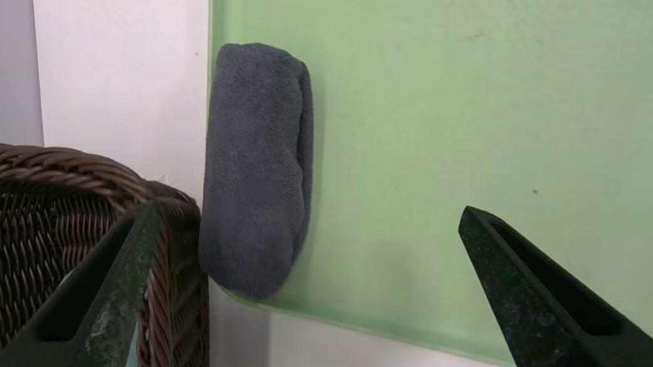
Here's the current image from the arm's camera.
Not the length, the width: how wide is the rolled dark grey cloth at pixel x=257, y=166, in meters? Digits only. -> 0.058
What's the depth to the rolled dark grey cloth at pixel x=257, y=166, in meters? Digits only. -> 0.199
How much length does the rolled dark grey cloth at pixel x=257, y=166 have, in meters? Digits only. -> 0.128
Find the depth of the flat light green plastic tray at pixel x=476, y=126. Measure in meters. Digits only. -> 0.198
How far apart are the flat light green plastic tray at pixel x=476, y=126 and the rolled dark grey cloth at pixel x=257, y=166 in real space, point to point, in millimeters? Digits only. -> 109
